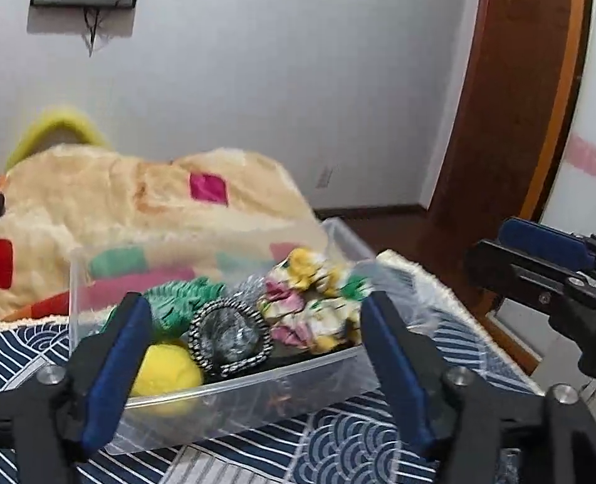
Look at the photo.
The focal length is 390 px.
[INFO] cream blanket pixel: (131, 202)
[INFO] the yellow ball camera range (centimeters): 21
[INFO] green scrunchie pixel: (182, 296)
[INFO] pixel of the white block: Can't see any white block.
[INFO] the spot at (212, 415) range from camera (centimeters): 22
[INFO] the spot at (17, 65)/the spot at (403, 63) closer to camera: spot at (17, 65)
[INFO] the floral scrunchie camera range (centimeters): 28
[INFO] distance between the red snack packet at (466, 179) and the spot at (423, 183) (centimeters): Not visible.
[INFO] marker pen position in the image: No marker pen visible.
